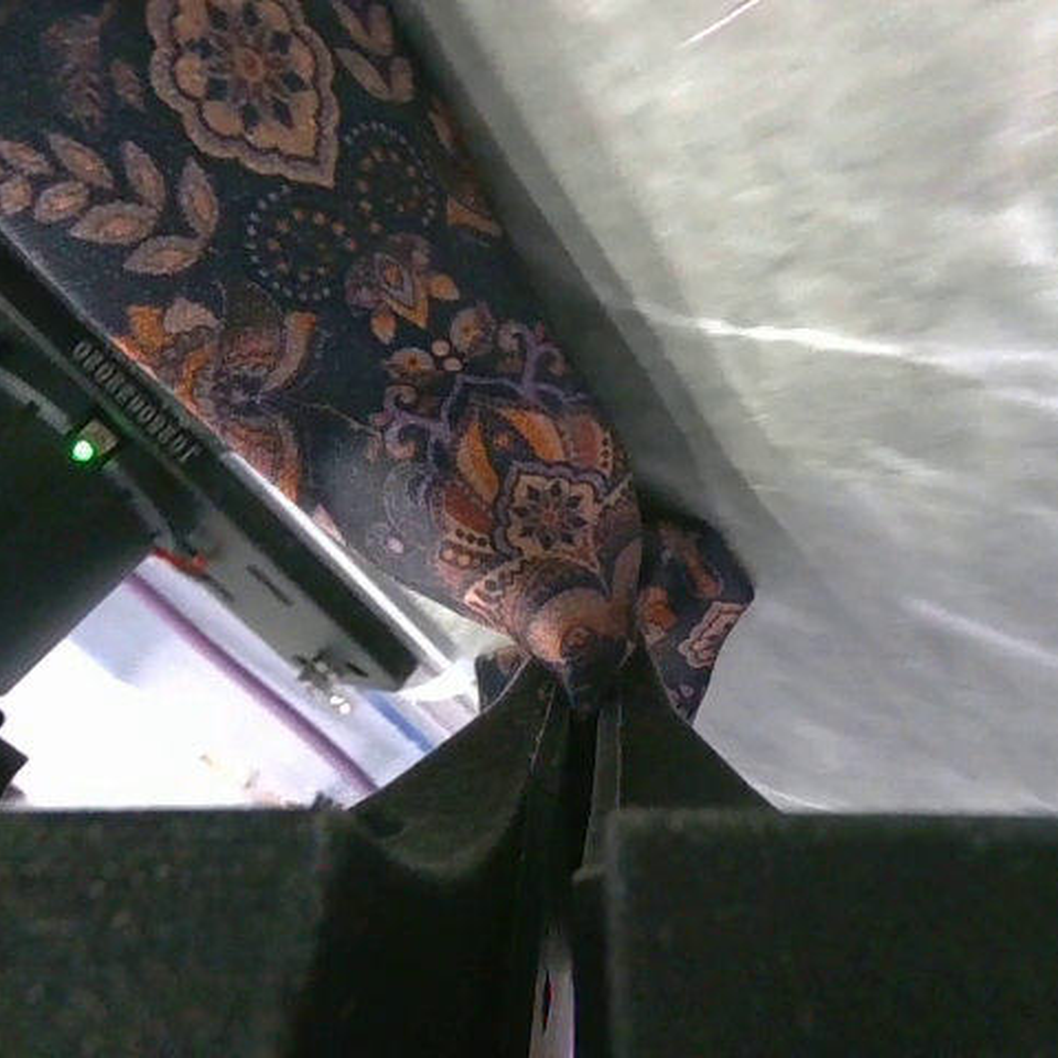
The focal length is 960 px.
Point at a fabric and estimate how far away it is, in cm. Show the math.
Position in the image: (203, 148)
Edges: (186, 404), (453, 122)
Size in the image = √((453 − 186)² + (404 − 122)²) = 388 px
Real size ≈ 4.4 cm
Distance = focal length × real size / size in the image = 960 × 4.4 / 388 = 10.9 cm
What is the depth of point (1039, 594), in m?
0.119
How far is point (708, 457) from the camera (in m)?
0.133
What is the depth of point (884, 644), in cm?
14.5
